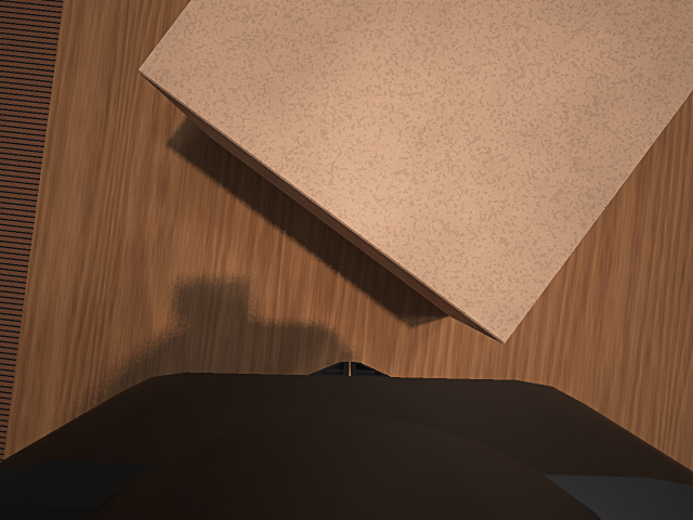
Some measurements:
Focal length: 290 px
**Question:** Could you work out the distance between pixel 100,200 and the box at pixel 439,124, in millimeters? Number only.
**Answer:** 223

**Question:** Could you work out the distance between pixel 69,295 and pixel 593,345, in millimeters? Number only.
**Answer:** 355

**Question:** Could you work out the distance between pixel 166,345 and pixel 691,154, in millimeters? Number only.
**Answer:** 376

**Question:** Could you work out the distance between pixel 56,28 and pixel 386,291, in millimeters? Number only.
**Answer:** 1691

